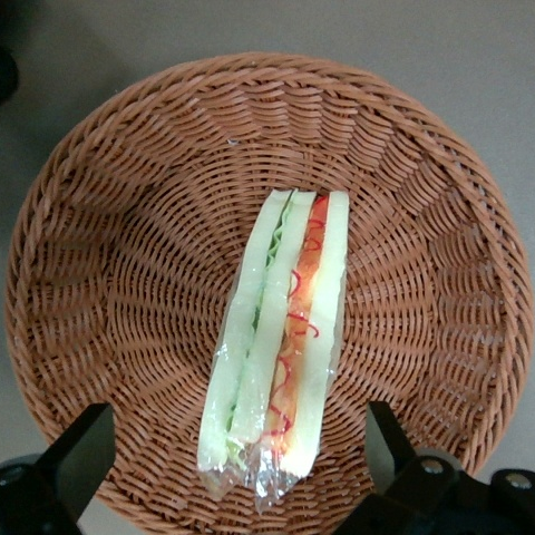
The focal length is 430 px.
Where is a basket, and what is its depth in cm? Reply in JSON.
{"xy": [107, 222], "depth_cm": 26.6}
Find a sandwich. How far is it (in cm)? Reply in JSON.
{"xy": [283, 323], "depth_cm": 19.5}
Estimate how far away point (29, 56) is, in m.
0.272
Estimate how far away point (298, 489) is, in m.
0.287
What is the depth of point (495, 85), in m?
0.257
